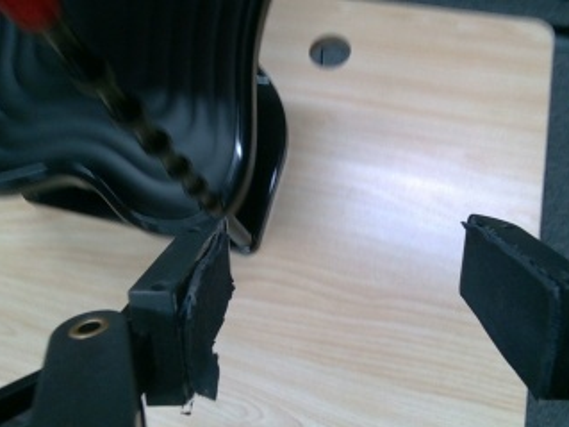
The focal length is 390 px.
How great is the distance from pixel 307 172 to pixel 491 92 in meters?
0.221

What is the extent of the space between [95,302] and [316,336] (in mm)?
223

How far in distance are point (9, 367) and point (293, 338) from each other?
0.277 meters

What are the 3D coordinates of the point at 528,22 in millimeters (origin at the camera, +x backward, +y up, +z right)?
(-428, 223, 285)

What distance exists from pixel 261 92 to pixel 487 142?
0.248 m

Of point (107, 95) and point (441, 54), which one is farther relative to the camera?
point (441, 54)

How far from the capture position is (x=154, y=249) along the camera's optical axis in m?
0.408

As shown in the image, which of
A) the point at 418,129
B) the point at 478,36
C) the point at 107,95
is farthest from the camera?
the point at 478,36

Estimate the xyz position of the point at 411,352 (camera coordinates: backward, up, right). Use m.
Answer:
(-0.338, -0.125, 0.114)

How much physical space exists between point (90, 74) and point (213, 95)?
0.479 ft

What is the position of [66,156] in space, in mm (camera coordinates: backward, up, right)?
(-329, 47, -177)

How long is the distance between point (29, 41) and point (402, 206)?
36.2 centimetres

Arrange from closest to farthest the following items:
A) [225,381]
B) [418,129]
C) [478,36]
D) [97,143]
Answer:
[97,143] < [225,381] < [418,129] < [478,36]

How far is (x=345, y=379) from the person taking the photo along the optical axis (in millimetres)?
340

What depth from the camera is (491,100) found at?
403 millimetres

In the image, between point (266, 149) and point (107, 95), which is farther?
point (266, 149)

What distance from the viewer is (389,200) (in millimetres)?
385

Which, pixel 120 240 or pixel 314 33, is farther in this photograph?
pixel 314 33

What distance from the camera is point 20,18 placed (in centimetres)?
12.6

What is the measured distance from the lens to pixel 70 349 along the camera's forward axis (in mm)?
63

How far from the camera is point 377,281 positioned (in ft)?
1.182

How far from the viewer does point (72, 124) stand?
1.097ft

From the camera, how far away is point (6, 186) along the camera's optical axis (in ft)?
1.094
